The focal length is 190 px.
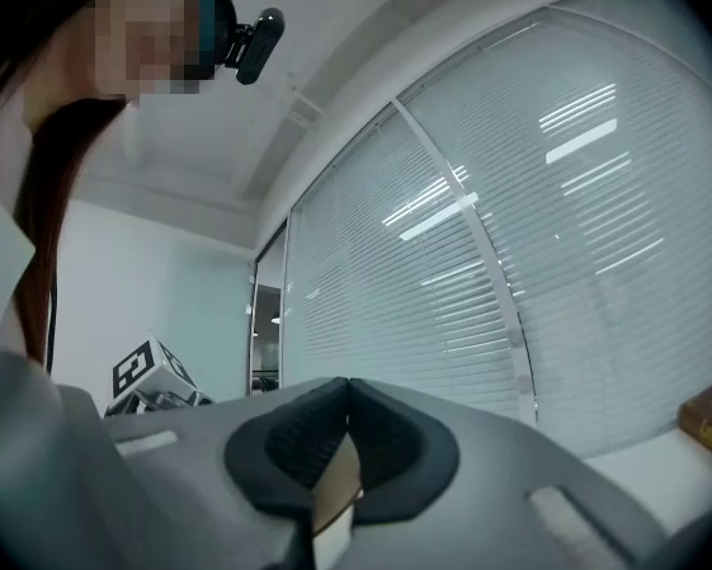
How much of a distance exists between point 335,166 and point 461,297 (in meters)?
1.05

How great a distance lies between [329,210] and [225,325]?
1.37m

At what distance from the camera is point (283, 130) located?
1.59 metres

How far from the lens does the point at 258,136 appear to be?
60.65 inches

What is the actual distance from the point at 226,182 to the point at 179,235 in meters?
1.07

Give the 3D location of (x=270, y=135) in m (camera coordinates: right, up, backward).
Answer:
(-0.859, 1.533, -1.545)

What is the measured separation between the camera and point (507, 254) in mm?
366

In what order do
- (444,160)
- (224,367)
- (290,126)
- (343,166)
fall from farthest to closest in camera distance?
(290,126) → (224,367) → (343,166) → (444,160)

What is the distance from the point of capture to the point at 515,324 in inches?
12.87

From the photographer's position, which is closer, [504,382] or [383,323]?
[504,382]

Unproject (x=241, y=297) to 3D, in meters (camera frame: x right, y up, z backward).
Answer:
(-1.100, -0.127, -1.673)

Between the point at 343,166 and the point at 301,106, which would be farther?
the point at 301,106

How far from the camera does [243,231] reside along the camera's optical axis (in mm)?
2069

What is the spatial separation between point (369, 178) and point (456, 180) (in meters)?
0.44

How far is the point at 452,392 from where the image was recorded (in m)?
0.39

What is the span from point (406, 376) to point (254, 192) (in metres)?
2.76

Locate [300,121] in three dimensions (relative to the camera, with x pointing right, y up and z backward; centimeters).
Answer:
(-50.3, 150.8, -139.0)

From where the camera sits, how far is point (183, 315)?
4.125 feet

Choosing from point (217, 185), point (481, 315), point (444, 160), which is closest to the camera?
point (481, 315)

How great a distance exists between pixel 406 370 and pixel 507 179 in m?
0.57

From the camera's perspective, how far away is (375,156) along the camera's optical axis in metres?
0.82

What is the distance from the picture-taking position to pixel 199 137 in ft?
4.53
